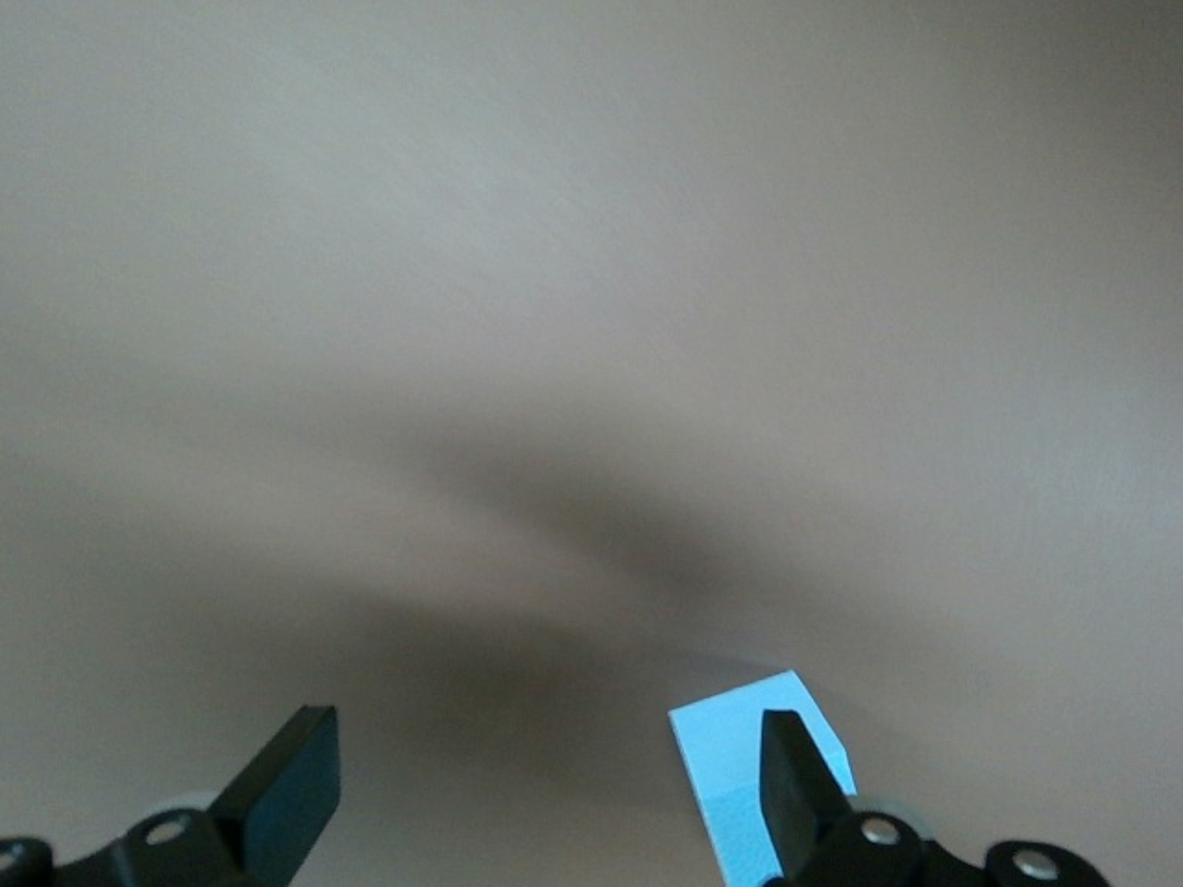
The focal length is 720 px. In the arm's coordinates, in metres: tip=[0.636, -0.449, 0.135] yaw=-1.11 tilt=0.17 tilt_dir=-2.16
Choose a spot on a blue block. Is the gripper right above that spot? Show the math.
Blue block: pixel (716, 730)
Where the gripper would land: (544, 543)
Error right in the image ≈ 0.061 m
Error up in the image ≈ -0.064 m
Image right, in the arm's axes = (cos(yaw), sin(yaw)) = (cos(-1.11), sin(-1.11)) = (0.445, -0.896)
Image up, in the arm's axes = (-sin(yaw), cos(yaw)) = (0.896, 0.445)
Move = error right * image right + error up * image up = 0.061 * (0.445, -0.896) + (-0.064) * (0.896, 0.445) = (-0.030, -0.083) m
Goal = tip + move = (0.636, -0.449) + (-0.030, -0.083) = (0.606, -0.532) m
Length of the move = sqrt((-0.030)^2 + (-0.083)^2) = 0.088 m
Lined up (within 0.02 m)? 0.088 >= 0.02, so no
